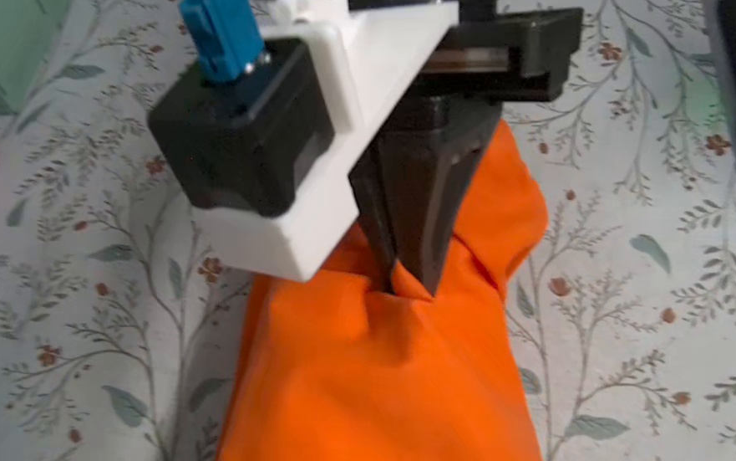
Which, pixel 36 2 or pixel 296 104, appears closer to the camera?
pixel 296 104

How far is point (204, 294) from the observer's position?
32.6 centimetres

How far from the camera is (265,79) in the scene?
122 millimetres

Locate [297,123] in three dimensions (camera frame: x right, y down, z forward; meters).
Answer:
(-0.016, -0.022, 0.127)

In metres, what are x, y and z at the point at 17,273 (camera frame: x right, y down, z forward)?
(-0.222, 0.025, 0.327)

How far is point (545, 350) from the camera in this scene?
320mm

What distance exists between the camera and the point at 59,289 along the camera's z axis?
323 millimetres

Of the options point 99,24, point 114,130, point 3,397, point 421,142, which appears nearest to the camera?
point 421,142

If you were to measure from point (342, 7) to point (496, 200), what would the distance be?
0.12 m

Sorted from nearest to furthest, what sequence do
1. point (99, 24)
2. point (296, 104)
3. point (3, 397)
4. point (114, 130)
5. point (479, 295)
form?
point (296, 104)
point (479, 295)
point (3, 397)
point (114, 130)
point (99, 24)

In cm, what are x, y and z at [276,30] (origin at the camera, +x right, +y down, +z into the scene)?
(-2.3, -4.4, 13.5)

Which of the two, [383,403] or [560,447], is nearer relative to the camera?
[383,403]

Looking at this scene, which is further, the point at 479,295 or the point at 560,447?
the point at 560,447

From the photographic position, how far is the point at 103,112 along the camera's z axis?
1.288 ft

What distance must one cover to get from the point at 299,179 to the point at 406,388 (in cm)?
10.0

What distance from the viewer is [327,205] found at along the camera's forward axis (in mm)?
137

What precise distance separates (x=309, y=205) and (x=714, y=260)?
30.6 centimetres

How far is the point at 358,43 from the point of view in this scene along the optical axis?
148 millimetres

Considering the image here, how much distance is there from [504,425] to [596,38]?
1.047 feet

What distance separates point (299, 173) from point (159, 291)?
0.756 ft

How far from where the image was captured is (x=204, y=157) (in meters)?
0.12

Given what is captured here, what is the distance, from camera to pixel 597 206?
0.37m

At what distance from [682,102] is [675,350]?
0.17m
